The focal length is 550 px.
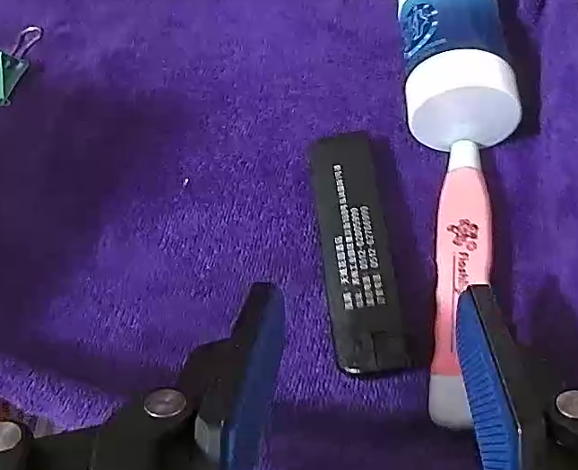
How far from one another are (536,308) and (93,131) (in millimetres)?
183

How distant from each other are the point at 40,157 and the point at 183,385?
0.173m

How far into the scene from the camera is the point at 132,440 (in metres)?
0.075

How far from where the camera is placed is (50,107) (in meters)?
0.237

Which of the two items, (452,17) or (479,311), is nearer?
(479,311)

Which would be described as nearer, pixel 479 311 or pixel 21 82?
pixel 479 311

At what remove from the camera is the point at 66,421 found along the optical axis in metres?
0.135

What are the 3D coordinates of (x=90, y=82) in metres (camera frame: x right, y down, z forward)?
(-0.094, -0.067, 0.236)

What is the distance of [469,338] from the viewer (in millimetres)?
109

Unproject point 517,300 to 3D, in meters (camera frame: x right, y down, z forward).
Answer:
(0.065, 0.020, 0.149)

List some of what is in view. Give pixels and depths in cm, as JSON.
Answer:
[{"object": "black stick", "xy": [360, 249], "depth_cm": 15.8}, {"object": "white-and-blue tube", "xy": [454, 43], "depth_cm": 15.3}, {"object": "pink pen", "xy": [454, 258], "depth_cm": 14.9}]

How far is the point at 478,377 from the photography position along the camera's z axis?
98 millimetres

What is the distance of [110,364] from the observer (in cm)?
17.4

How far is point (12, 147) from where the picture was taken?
9.13 inches

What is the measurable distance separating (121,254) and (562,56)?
0.536ft

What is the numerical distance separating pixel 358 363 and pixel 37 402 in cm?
9.0

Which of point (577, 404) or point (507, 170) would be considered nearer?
point (577, 404)

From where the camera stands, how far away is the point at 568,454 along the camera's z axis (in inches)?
2.75
